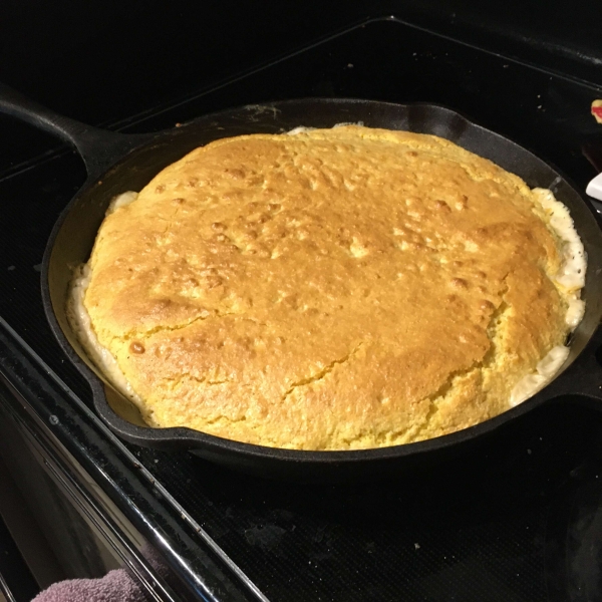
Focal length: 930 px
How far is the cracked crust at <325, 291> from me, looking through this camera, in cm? 51.2 centimetres
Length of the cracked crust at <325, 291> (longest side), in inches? 10.2 inches
